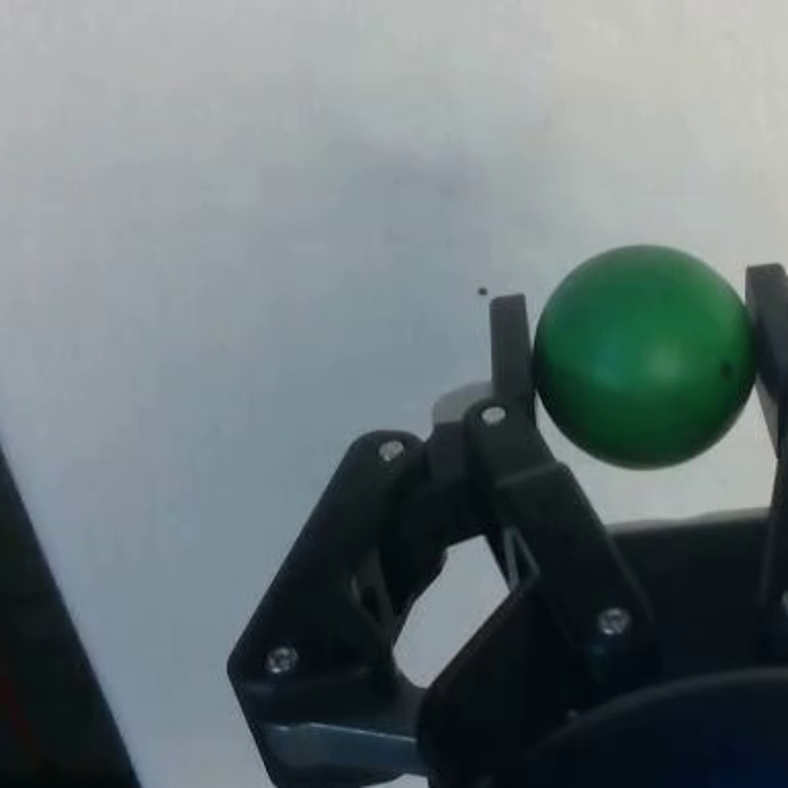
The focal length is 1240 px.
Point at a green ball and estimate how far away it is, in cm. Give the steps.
Location: (643, 357)
Edges: (644, 246), (644, 467)
Size in pixels = 467 − 246 = 221 px
True size ≈ 3.6 cm
Distance from the camera = focal length × true size ÷ size in pixels = 1240 × 3.6 ÷ 221 = 20.2 cm
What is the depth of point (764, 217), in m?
0.36
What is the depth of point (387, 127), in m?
0.35
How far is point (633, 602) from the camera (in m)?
0.14
